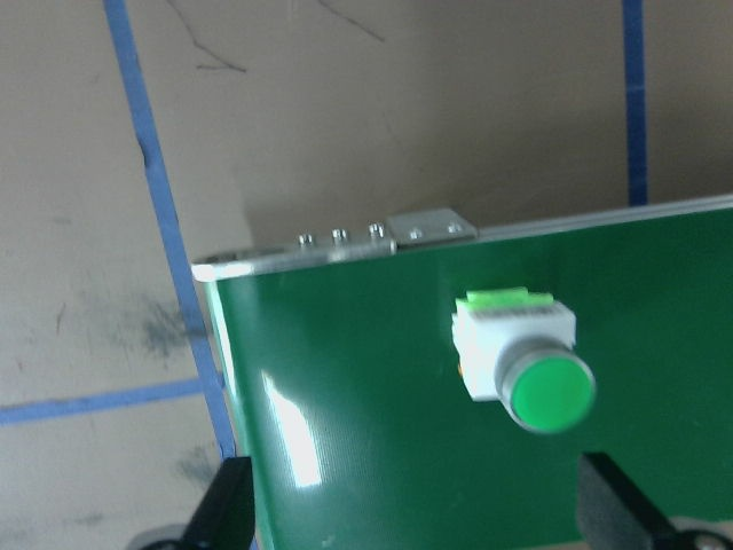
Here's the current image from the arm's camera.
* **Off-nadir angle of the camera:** 15°
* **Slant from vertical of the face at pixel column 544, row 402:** 87°
